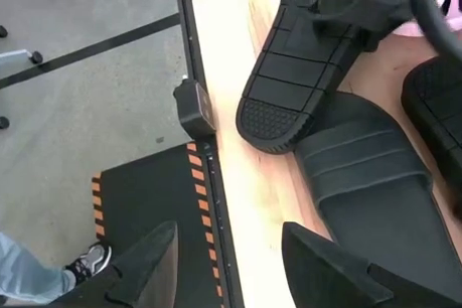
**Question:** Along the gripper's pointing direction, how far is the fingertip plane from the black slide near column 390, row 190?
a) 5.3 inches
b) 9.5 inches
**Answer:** a)

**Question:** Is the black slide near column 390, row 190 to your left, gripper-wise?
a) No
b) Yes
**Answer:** a)

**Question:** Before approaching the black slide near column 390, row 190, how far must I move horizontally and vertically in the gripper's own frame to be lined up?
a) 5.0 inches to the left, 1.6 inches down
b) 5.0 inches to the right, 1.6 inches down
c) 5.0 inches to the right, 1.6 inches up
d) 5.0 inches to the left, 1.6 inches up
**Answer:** b)

